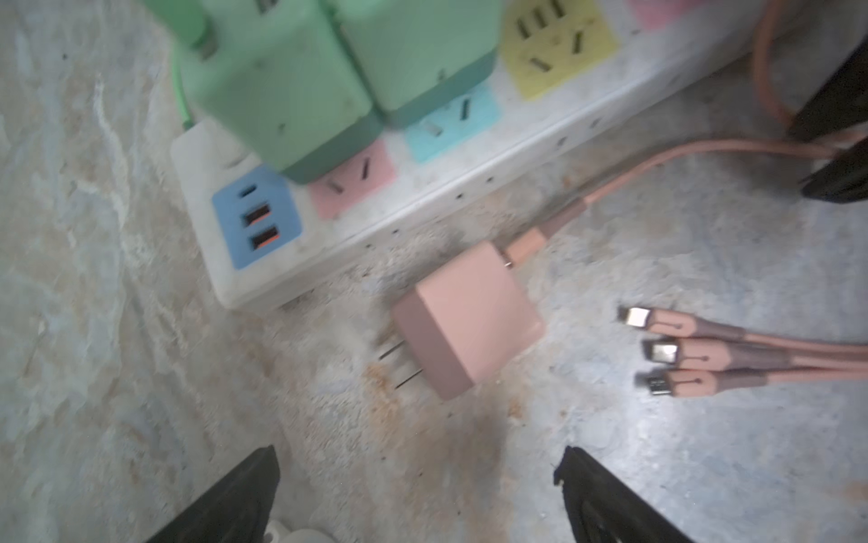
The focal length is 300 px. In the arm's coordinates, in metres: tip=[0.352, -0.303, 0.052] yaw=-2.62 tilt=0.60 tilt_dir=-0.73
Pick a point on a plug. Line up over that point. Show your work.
Plug: at (468, 321)
Going straight down, the gripper lands at: (437, 419)
Gap right in the picture ≈ 0.015 m
Gap up in the picture ≈ 0.041 m
Picture right, in the arm's axes = (cos(yaw), sin(yaw)) = (cos(-2.62), sin(-2.62)) = (-0.867, -0.498)
Picture up, in the arm's axes = (-sin(yaw), cos(yaw)) = (0.498, -0.867)
Move = gap right · picture right + gap up · picture up = 0.015 · (-0.867, -0.498) + 0.041 · (0.498, -0.867) = (0.007, -0.043) m
New position = tip + move = (0.352, -0.303) + (0.007, -0.043) = (0.359, -0.346) m
Distance to move = √(0.007² + (-0.043)²) = 0.044 m
Already lined up (within 0.02 m)? 0.044 ≥ 0.02, so no
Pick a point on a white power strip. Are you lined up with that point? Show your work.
White power strip: at (667, 57)
Going straight down, the gripper lands at: (437, 419)
Gap right in the picture ≈ 0.082 m
Gap up in the picture ≈ 0.120 m
Picture right, in the arm's axes = (cos(yaw), sin(yaw)) = (cos(-2.62), sin(-2.62)) = (-0.867, -0.498)
Picture up, in the arm's axes = (-sin(yaw), cos(yaw)) = (0.498, -0.867)
Move = gap right · picture right + gap up · picture up = 0.082 · (-0.867, -0.498) + 0.120 · (0.498, -0.867) = (-0.011, -0.145) m
New position = tip + move = (0.352, -0.303) + (-0.011, -0.145) = (0.341, -0.448) m
Distance to move = √((-0.011)² + (-0.145)²) = 0.145 m
Lined up (within 0.02 m)? 0.145 ≥ 0.02, so no
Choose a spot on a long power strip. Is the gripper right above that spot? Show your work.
Long power strip: at (549, 98)
Going straight down, the gripper lands at: (437, 419)
Gap right in the picture ≈ 0.046 m
Gap up in the picture ≈ 0.112 m
Picture right, in the arm's axes = (cos(yaw), sin(yaw)) = (cos(-2.62), sin(-2.62)) = (-0.867, -0.498)
Picture up, in the arm's axes = (-sin(yaw), cos(yaw)) = (0.498, -0.867)
Move = gap right · picture right + gap up · picture up = 0.046 · (-0.867, -0.498) + 0.112 · (0.498, -0.867) = (0.016, -0.120) m
New position = tip + move = (0.352, -0.303) + (0.016, -0.120) = (0.368, -0.423) m
Distance to move = √(0.016² + (-0.120)²) = 0.121 m
Lined up (within 0.02 m)? 0.121 ≥ 0.02, so no
